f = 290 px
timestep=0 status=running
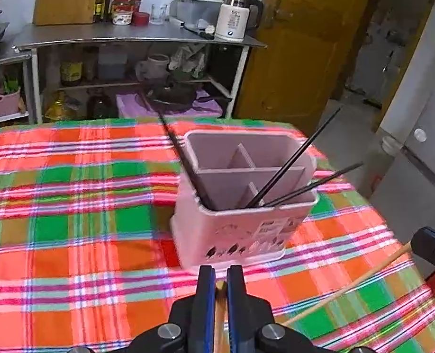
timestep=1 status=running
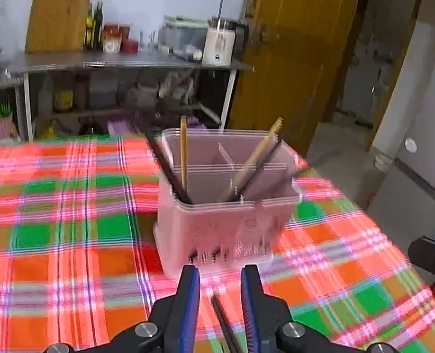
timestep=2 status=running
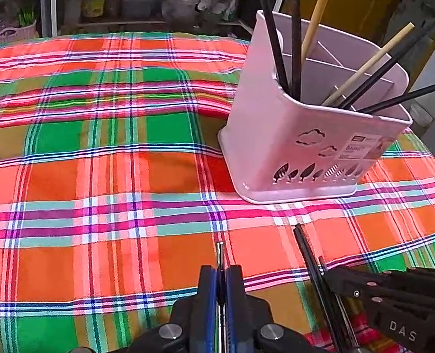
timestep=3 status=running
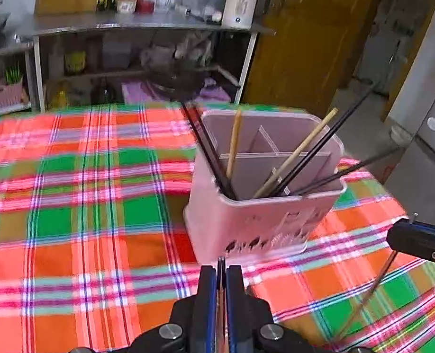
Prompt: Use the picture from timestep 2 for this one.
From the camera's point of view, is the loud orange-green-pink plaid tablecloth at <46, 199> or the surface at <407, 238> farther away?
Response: surface at <407, 238>

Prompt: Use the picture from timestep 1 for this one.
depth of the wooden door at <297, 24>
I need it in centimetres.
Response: 155.8

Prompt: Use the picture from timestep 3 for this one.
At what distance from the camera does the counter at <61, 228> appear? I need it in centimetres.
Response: 30.1

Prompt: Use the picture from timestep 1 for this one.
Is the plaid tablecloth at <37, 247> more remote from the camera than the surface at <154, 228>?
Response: no

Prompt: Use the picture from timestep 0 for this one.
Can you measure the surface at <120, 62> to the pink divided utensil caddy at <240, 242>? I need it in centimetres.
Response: 142.3

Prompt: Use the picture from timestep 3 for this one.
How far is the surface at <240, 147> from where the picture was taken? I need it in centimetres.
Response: 32.2

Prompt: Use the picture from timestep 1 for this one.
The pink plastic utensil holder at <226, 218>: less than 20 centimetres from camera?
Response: no

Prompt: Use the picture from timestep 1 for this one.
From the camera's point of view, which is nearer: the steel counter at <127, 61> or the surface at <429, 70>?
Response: steel counter at <127, 61>

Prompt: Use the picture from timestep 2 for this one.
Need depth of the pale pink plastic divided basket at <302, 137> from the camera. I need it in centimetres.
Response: 20.8

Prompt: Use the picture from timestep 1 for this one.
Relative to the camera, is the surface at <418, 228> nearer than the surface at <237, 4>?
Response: yes

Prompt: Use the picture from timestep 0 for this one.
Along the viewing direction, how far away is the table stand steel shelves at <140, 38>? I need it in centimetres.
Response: 110.8

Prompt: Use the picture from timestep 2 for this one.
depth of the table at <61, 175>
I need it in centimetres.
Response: 22.5

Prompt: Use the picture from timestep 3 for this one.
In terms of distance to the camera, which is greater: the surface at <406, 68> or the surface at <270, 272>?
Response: surface at <406, 68>

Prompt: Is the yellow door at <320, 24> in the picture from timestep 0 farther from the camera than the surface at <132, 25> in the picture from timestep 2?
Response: yes

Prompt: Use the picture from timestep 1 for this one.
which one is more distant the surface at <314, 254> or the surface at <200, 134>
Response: surface at <314, 254>

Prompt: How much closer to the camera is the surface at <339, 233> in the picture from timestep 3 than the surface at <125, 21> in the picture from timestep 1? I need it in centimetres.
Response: 103.8

